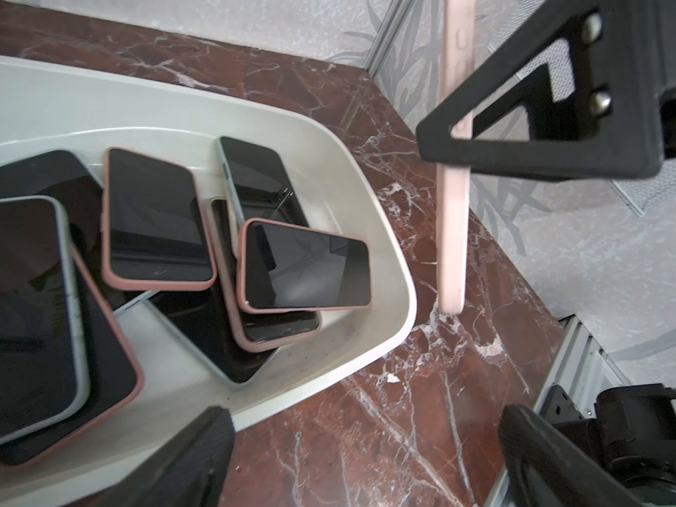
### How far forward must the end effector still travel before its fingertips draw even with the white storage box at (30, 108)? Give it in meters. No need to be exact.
0.19

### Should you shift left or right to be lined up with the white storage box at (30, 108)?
left

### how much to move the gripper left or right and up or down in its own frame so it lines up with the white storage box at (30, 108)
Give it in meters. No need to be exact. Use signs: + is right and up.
[-0.27, 0.08]

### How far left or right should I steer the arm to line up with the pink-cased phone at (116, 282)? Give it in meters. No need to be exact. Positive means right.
-0.17

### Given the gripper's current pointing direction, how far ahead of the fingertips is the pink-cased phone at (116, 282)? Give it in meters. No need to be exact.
0.11

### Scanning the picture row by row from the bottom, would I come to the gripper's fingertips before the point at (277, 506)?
no

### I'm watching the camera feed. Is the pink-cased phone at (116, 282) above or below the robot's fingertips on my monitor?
above

